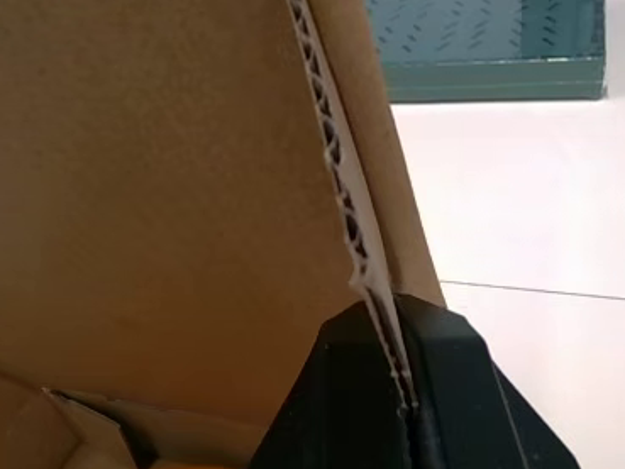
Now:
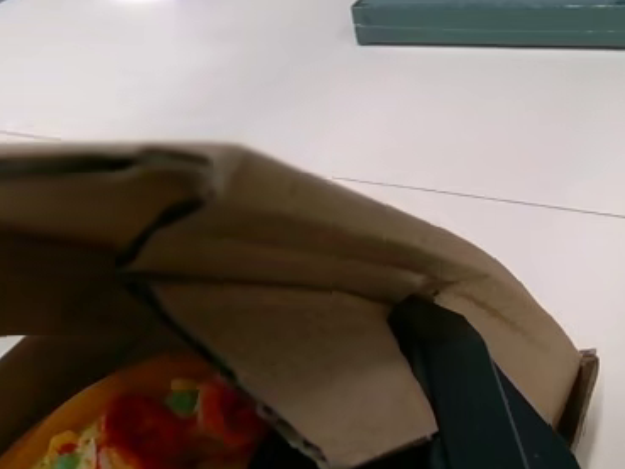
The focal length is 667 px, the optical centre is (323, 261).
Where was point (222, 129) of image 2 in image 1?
hidden
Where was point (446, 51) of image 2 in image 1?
hidden
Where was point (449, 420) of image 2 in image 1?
on the gripper
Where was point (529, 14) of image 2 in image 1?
[434, 71]
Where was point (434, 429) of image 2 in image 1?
on the gripper
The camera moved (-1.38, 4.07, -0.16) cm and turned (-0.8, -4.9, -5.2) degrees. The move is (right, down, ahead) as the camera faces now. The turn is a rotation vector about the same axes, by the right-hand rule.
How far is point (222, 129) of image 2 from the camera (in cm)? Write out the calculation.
Same point in image 1: hidden, so can't triangulate
Estimated depth ≈ 45.3 cm
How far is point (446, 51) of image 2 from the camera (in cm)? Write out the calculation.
Same point in image 1: hidden, so can't triangulate
Estimated depth ≈ 48.9 cm
